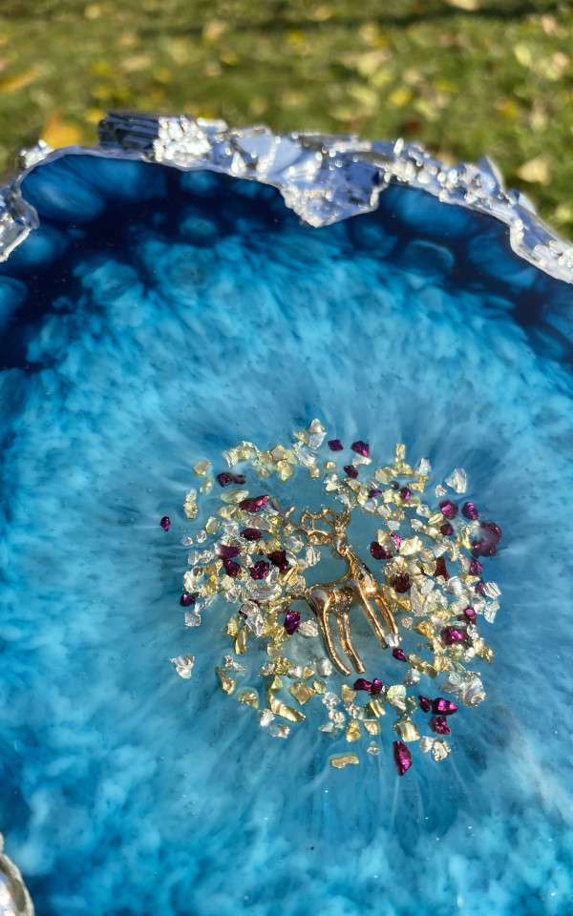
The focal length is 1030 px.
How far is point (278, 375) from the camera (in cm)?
19.2
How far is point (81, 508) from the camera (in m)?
0.18
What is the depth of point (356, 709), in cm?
16.9
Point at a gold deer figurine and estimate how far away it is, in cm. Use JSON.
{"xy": [346, 590], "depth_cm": 17.4}
